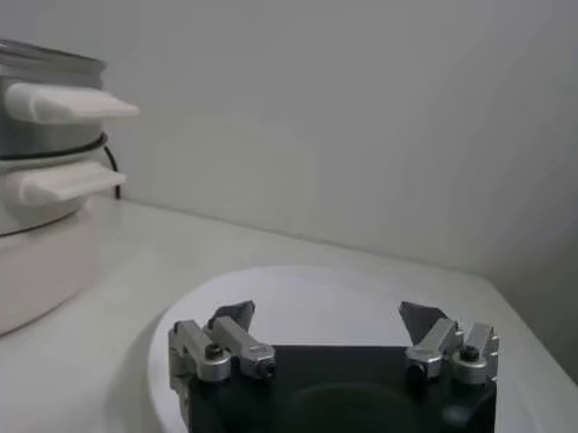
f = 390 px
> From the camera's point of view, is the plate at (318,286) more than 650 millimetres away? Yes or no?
no
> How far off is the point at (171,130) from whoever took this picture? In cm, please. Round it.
61
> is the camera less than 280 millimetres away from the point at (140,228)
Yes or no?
no
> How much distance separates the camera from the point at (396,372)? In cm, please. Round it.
14
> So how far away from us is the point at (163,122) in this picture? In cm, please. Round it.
61
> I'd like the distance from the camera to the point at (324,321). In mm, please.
411
